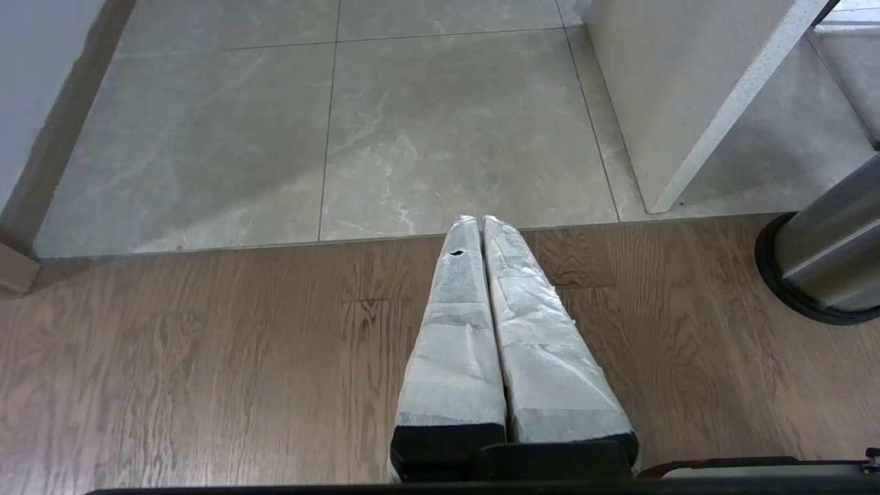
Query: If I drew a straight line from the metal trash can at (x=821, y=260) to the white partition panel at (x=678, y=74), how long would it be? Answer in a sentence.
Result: They're about 38.6 cm apart.
